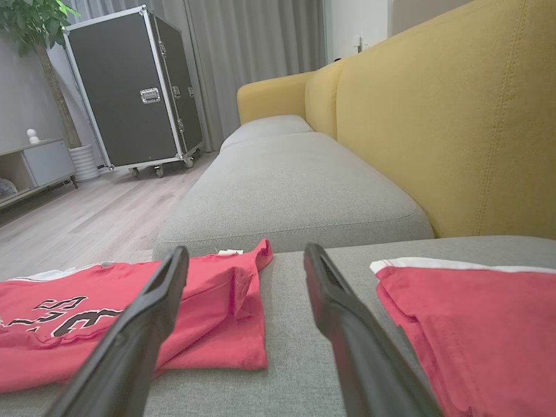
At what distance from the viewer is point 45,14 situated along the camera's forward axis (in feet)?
7.689

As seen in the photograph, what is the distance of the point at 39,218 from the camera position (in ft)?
6.266

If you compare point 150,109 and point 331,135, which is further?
point 150,109

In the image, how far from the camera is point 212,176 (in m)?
0.887

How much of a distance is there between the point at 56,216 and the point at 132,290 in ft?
6.937

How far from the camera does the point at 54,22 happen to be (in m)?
2.343

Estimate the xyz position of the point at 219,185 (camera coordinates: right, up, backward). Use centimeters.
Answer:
(-15.8, 6.1, -76.4)

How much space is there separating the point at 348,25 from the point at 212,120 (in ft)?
5.838

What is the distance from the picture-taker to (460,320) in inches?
7.48

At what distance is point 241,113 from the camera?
270.7 centimetres

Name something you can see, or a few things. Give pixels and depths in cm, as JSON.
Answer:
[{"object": "yellow backrest", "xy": [479, 116], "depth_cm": 47.8}]

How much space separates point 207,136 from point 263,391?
3.586m

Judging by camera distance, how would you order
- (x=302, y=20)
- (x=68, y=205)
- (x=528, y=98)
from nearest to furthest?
(x=528, y=98) < (x=68, y=205) < (x=302, y=20)

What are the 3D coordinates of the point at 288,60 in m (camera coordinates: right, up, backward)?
(0.100, 1.615, -3.288)

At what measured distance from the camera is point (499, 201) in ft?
1.607

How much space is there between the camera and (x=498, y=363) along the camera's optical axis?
0.540 feet

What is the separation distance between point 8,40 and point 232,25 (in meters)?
2.168

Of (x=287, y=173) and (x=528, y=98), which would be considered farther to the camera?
(x=287, y=173)
